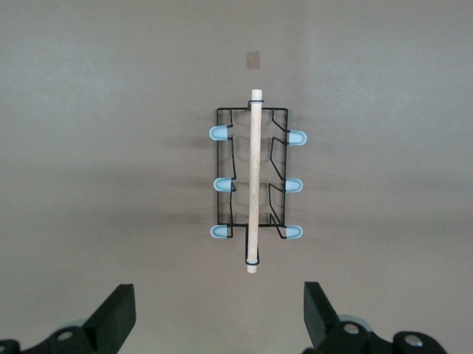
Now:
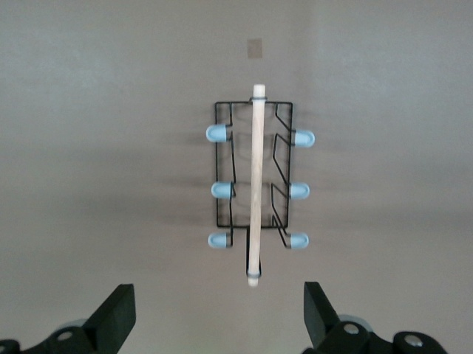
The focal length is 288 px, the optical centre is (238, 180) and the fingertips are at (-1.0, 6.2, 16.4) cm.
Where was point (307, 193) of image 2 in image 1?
[300, 187]
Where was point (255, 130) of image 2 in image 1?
[253, 129]
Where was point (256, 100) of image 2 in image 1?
[254, 103]
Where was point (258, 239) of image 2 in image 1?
[256, 229]
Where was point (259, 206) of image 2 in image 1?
[257, 199]
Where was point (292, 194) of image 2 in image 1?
[287, 188]
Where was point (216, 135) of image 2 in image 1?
[219, 134]
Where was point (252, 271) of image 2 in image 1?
[250, 260]
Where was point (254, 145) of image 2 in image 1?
[252, 143]
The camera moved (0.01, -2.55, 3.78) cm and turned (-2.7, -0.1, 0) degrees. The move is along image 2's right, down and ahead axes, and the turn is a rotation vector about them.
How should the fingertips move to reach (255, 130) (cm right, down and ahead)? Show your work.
Same point in image 1: (253, 129)
Lens distortion: small, but the point shifts too little to triangulate reliably
Depth by eye ≈ 34.9 cm
Right of the camera = (x - centre x) · depth / focal length = (255 - 238) · 34.9 / 288 = 2.1 cm
Down from the camera = (y - centre y) · depth / focal length = (130 - 180) · 34.9 / 288 = -6.1 cm
From the fingertips = (right, down, depth) - fingertips = (2.1, -6.1, 34.9) - (-1.0, 6.2, 16.4) = (3.1, -12.3, 18.5) cm
Is that point where the fingertips would close? no
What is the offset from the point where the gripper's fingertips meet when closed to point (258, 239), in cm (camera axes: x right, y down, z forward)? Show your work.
Same point in image 1: (256, 229)
Lens distortion: small
With the camera's turn undone = (256, 229) rotated by (2.7, 0.1, 0) degrees = (256, 215)
Parallax in y = 215 - 239 = -24 px
Pixels from centre = 215 - 180 = 35 px
Depth = (focal length · move down - pixels from centre · move ahead) / parallax = (288 · (-2.55) - 35 · 3.78) / (-24) = (-734.4 - 132.3) / (-24) = -866.7 / (-24) = 36.1 cm
Right of the camera = (x - centre x) · depth / focal length = (258 - 238) · 36.1 / 288 = 2.5 cm
Down from the camera = (y - centre y) · depth / focal length = (239 - 180) · 36.1 / 288 = 7.4 cm
From the fingertips = (right, down, depth) - fingertips = (2.5, 7.4, 36.1) - (-1.0, 6.2, 16.4) = (3.5, 1.2, 19.7) cm
Is that point where the fingertips would close? no
